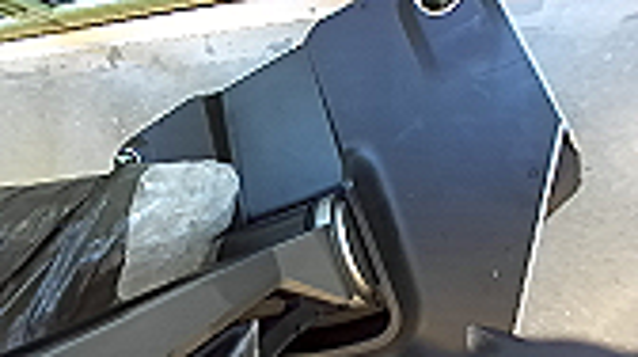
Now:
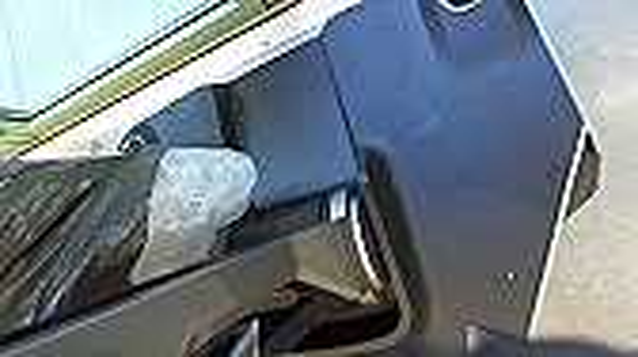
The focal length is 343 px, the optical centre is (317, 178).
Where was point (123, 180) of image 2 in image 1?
[111, 197]
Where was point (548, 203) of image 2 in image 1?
[531, 201]
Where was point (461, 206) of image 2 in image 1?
[446, 208]
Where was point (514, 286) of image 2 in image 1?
[499, 286]
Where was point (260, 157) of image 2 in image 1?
[248, 166]
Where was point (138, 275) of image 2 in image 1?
[125, 290]
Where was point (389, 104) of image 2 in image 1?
[373, 109]
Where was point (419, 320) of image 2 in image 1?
[408, 322]
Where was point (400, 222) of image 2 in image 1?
[387, 225]
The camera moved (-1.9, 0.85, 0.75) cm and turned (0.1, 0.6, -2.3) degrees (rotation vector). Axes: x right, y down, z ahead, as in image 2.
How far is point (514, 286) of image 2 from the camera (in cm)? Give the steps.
Match in image 1: (499, 286)
Lens distortion: small
Without the rotation = (499, 286) rotated by (-0.1, -0.6, 2.3) degrees = (490, 293)
Parallax in x = 490 - 514 = -24 px
Pixels from centre = 490 - 317 = 173 px
Depth = (focal length * move right - pixels from centre * move ahead) / parallax = (343 * (-1.9) - 173 * 0.75) / (-24) = (-651.7 - 129.75) / (-24) = -781.45 / (-24) = 32.6 cm
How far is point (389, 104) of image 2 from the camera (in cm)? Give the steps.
Match in image 1: (373, 109)
Lens distortion: small
Without the rotation = (373, 109) rotated by (-0.1, -0.6, 2.3) degrees = (372, 112)
Parallax in x = 372 - 389 = -17 px
Pixels from centre = 372 - 317 = 55 px
Depth = (focal length * move right - pixels from centre * move ahead) / parallax = (343 * (-1.9) - 55 * 0.75) / (-17) = (-651.7 - 41.25) / (-17) = -692.95 / (-17) = 40.8 cm
